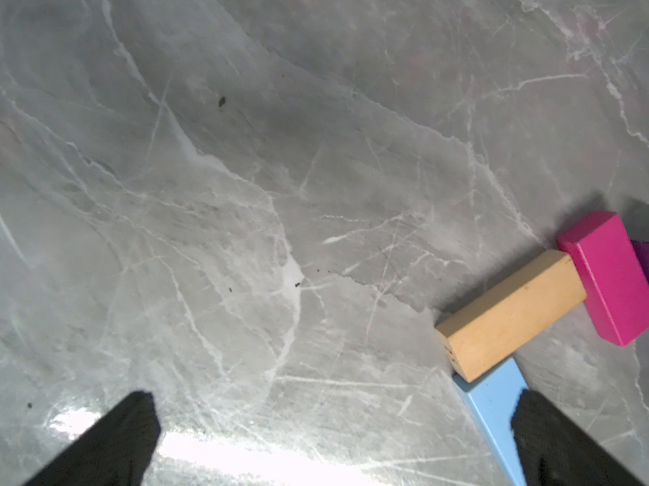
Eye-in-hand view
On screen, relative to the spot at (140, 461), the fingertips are higher.
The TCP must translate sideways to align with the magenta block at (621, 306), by 0.143 m right.
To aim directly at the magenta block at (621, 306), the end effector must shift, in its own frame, down.
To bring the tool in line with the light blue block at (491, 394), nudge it right.
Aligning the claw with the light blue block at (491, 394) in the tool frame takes 0.069 m right and 0.072 m down.
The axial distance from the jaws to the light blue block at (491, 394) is 0.058 m.
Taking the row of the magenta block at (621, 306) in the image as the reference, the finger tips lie below it.
